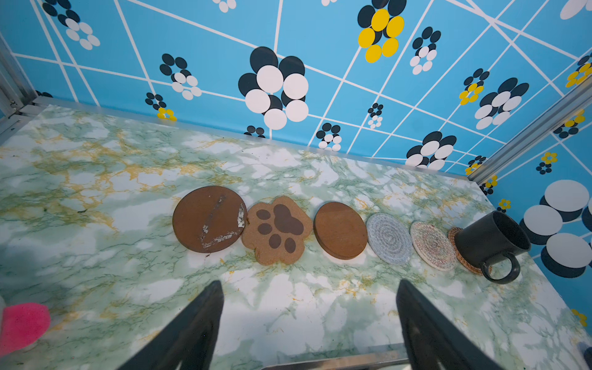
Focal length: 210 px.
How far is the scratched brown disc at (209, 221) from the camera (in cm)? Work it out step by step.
True span ≈ 11.3 cm
Opposite edges: (209, 186), (209, 252)
Span in the image = 252 − 186 = 66 px
Depth = focal length × true span / span in the image = 210 × 11.3 / 66 = 36.0 cm
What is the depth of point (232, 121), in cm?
50.7
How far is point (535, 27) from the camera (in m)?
0.424
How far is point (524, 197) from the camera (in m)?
0.630
